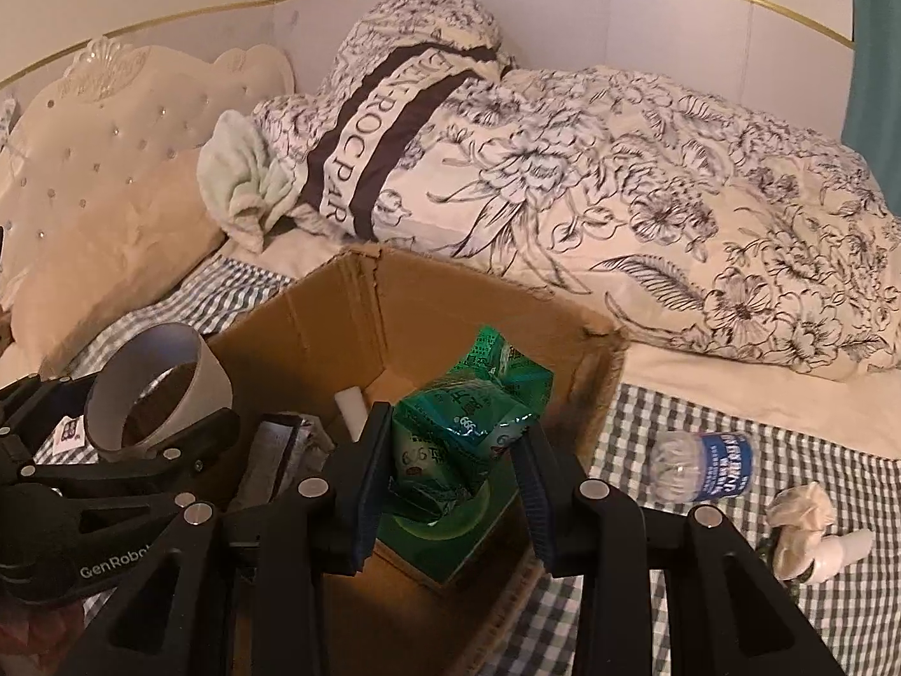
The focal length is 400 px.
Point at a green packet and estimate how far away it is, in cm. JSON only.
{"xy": [459, 424], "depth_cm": 10.0}
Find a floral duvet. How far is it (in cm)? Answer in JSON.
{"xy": [731, 231], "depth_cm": 37.1}
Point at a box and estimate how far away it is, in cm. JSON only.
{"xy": [381, 320], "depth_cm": 36.2}
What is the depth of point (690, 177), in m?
0.407
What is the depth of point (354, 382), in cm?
36.4
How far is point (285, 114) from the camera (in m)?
0.529
